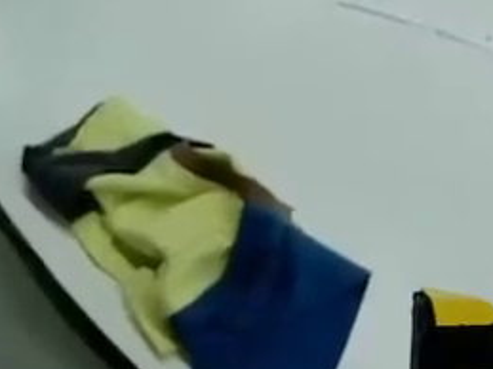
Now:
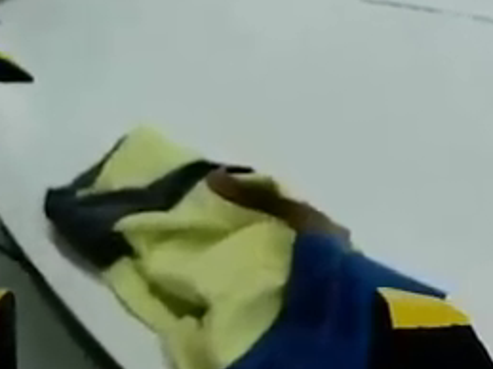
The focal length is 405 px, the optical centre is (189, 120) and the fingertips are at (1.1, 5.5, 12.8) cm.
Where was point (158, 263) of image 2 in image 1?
[122, 220]
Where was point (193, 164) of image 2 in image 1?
[159, 135]
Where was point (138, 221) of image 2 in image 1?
[106, 181]
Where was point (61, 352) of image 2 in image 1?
[30, 299]
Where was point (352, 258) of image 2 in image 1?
[292, 232]
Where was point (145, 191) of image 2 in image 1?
[115, 155]
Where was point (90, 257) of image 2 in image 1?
[61, 211]
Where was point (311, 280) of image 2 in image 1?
[253, 246]
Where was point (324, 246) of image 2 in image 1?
[267, 219]
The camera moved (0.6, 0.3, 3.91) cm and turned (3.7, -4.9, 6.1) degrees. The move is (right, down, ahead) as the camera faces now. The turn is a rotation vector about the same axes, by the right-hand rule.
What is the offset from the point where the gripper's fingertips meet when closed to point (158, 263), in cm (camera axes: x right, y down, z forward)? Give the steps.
Match in image 1: (122, 220)
Lens distortion: too large to triangulate
Estimated depth ≈ 29.1 cm
Right of the camera ≈ -2.3 cm
Down from the camera ≈ 10.8 cm
Offset = (right, down, depth) - fingertips = (-2.3, 10.8, 29.1) - (1.1, 5.5, 12.8) = (-3.4, 5.3, 16.3) cm
Is that point where the fingertips would close? no
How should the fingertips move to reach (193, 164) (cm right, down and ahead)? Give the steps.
Match in image 1: (159, 135)
Lens distortion: small
With the camera's turn undone = (159, 135) rotated by (-3.7, 4.9, -6.1) degrees = (197, 162)
Parallax in x = 197 - 193 = 4 px, too small to triangulate
Estimated depth ≈ 36.8 cm
Right of the camera = (x - centre x) × depth / focal length = (193 - 189) × 36.8 / 405 = 0.4 cm
Down from the camera = (y - centre y) × depth / focal length = (164 - 120) × 36.8 / 405 = 4.0 cm
Offset = (right, down, depth) - fingertips = (0.4, 4.0, 36.8) - (1.1, 5.5, 12.8) = (-0.7, -1.5, 24.0) cm
Is that point where the fingertips would close? no
